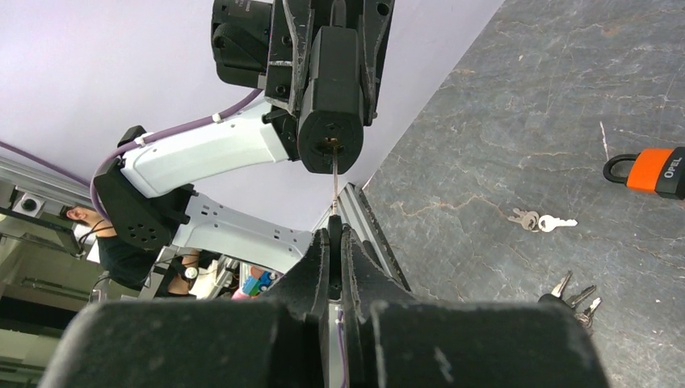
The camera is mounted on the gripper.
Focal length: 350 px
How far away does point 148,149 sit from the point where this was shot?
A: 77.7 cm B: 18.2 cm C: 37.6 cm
C
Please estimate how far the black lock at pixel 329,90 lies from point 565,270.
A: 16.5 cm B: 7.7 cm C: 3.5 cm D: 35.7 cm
D
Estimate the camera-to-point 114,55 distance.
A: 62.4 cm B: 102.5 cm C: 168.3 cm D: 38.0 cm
A
